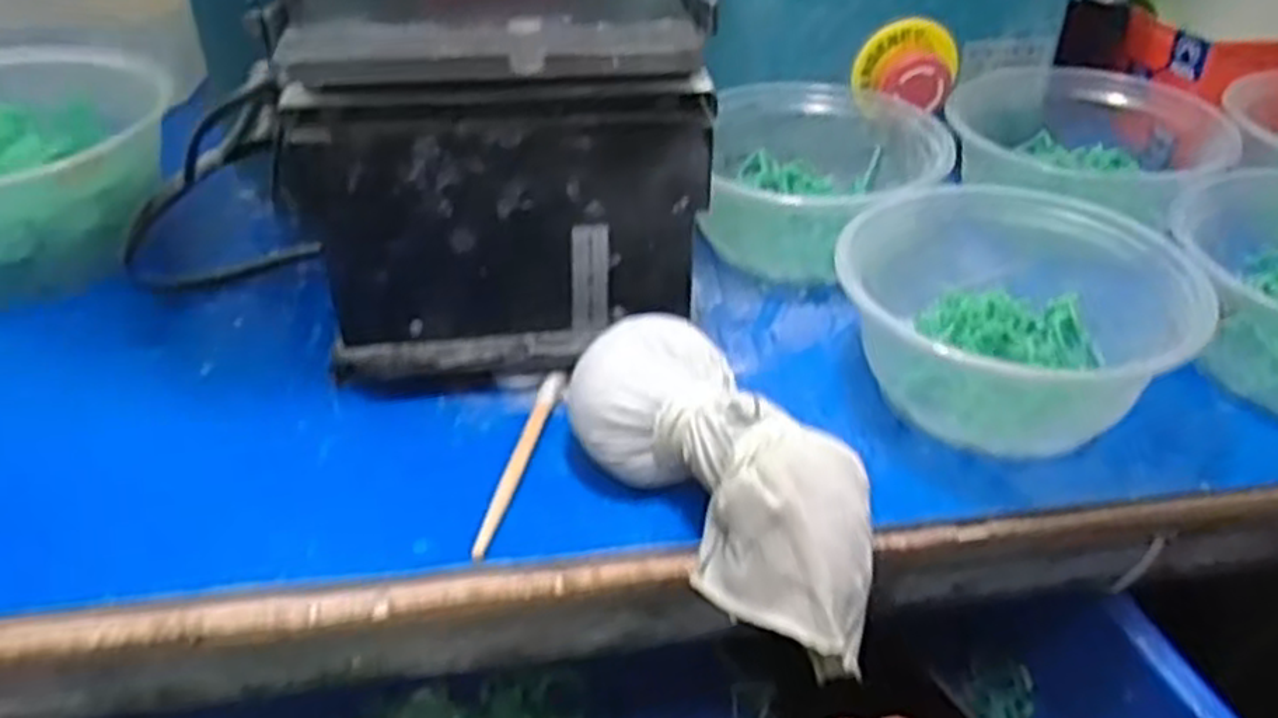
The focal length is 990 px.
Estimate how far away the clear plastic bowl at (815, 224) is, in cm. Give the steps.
Edges: (712, 166), (954, 166)
Actual size: about 12.4 cm
Size in the image = 954 - 712 = 242 px
Depth = focal length * actual size / size in the image = 990 * 12.4 / 242 = 50.7 cm
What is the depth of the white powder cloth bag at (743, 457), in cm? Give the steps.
Edges: (574, 365), (869, 594)
Actual size: about 13.1 cm
Size in the image = sqrt((869 - 574)^2 + (594 - 365)^2) = 373 px
Depth = focal length * actual size / size in the image = 990 * 13.1 / 373 = 34.8 cm
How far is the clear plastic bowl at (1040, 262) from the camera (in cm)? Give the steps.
Edges: (846, 296), (1219, 298)
Actual size: about 15.5 cm
Size in the image = sqrt((1219 - 846)^2 + (298 - 296)^2) = 373 px
Depth = focal length * actual size / size in the image = 990 * 15.5 / 373 = 41.1 cm
